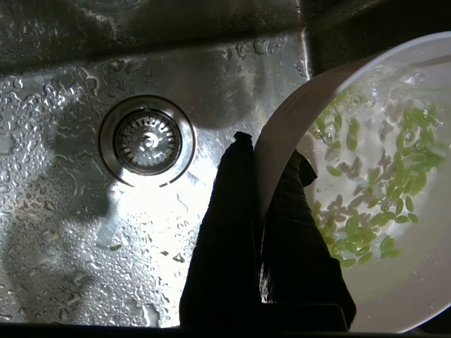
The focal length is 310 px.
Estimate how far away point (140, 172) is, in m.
0.385
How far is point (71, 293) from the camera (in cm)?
39.3
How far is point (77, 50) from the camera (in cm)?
31.2
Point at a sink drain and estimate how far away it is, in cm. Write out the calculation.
Pixel: (145, 134)
Edge pixels: (99, 141), (194, 141)
Apparent size = 194 - 99 = 95 px
Real size ≈ 11.4 cm
Distance from the camera = focal length * real size / apparent size = 310 * 11.4 / 95 = 37.2 cm
